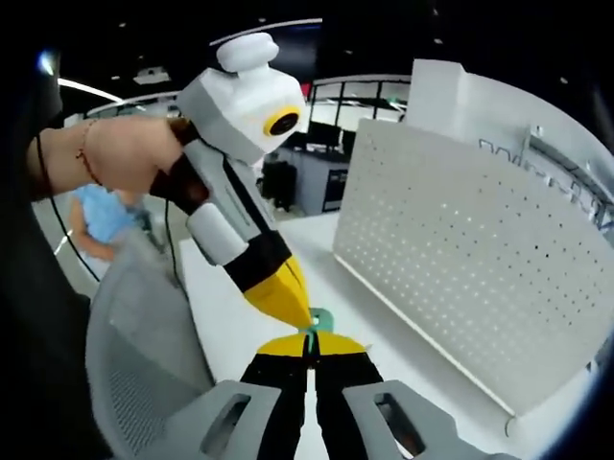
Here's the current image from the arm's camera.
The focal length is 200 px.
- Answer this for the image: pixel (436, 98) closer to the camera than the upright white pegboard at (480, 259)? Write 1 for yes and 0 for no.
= 0
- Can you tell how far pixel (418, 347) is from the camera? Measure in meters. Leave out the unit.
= 0.325
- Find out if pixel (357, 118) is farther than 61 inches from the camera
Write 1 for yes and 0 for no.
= 1
